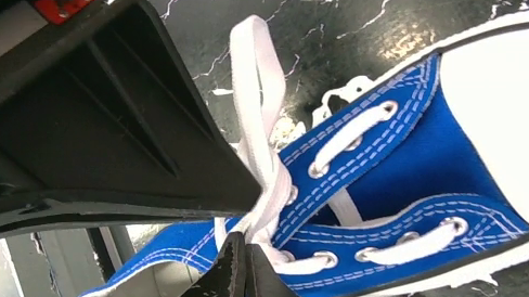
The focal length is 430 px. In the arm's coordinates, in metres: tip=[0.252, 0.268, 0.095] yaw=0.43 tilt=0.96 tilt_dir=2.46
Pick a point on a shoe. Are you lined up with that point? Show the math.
Shoe: at (449, 178)
Spot straight below the gripper: (275, 243)
Offset right in the picture: about 0.060 m
Offset up in the picture: about 0.025 m
Picture right, in the arm's axes = (cos(yaw), sin(yaw)) = (cos(0.43), sin(0.43)) = (0.909, 0.417)
Picture up, in the arm's axes = (-sin(yaw), cos(yaw)) = (-0.417, 0.909)
Move = offset right * picture right + offset up * picture up = 0.060 * (0.909, 0.417) + 0.025 * (-0.417, 0.909) = (0.044, 0.048) m
Target = tip + move = (0.252, 0.268) + (0.044, 0.048) = (0.296, 0.316) m
Distance to move = sqrt(0.044^2 + 0.048^2) = 0.065 m
Lined up (within 0.02 m)? 0.065 >= 0.02, so no
